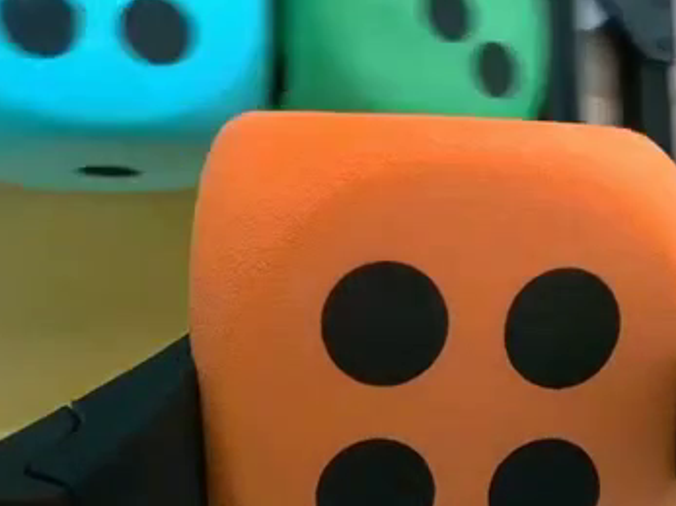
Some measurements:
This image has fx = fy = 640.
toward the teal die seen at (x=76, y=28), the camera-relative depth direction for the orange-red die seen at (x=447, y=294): farther
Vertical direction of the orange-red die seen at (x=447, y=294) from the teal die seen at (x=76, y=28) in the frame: down
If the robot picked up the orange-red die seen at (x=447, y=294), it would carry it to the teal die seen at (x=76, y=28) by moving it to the left in the frame.
